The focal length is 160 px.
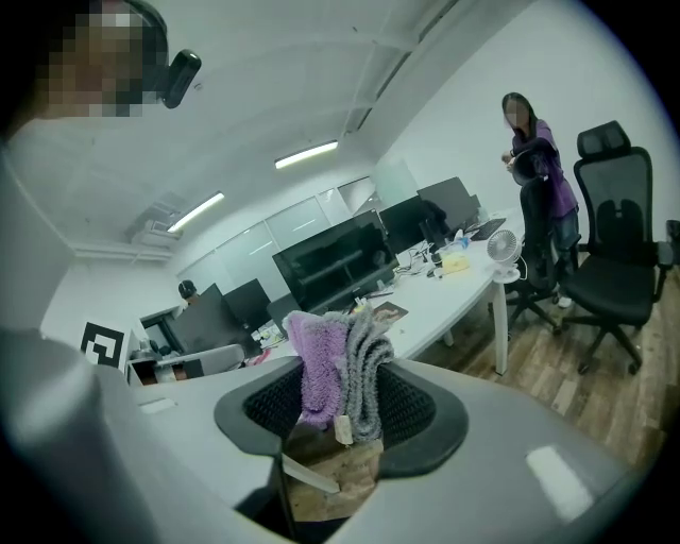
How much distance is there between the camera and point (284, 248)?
3228mm

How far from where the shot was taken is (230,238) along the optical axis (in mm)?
2903

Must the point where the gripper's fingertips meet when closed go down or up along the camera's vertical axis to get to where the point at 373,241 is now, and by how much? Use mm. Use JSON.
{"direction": "up", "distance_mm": 240}

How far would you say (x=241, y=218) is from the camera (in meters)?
2.937

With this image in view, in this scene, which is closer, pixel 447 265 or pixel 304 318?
pixel 304 318

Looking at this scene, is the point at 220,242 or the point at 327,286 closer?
the point at 327,286

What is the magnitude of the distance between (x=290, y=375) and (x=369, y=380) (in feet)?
0.141

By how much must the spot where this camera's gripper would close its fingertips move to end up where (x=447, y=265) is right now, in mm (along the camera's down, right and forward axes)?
(-99, 529, 588)

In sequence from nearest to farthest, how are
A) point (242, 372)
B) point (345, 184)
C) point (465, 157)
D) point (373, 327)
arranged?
point (242, 372)
point (373, 327)
point (465, 157)
point (345, 184)

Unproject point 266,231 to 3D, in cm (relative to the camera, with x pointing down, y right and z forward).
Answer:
(-90.4, -154.6, 310.1)

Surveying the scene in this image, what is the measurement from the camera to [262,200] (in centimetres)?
301.7

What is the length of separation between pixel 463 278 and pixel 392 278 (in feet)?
1.617

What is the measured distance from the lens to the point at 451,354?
1.042 meters

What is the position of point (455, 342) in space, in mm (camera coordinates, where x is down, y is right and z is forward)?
(571, 960, 1114)

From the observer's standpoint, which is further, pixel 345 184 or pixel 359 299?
pixel 345 184

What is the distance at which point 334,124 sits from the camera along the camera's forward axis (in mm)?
2703

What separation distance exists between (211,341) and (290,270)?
0.574 m

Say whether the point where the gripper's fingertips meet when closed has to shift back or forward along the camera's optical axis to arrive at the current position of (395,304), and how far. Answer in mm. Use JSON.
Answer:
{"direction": "forward", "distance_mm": 613}

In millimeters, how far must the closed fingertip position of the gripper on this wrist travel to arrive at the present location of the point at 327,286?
732

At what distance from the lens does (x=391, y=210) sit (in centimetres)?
124.6

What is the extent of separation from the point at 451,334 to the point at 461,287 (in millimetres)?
849

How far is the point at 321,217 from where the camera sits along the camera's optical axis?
3385 mm

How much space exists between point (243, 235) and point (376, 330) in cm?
364.8

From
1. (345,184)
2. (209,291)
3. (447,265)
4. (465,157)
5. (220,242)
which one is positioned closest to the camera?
(209,291)

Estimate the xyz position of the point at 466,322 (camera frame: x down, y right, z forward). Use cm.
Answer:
(44.2, 116.2, 121.8)

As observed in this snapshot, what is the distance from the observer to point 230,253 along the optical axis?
2.943m

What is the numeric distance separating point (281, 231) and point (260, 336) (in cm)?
258.8
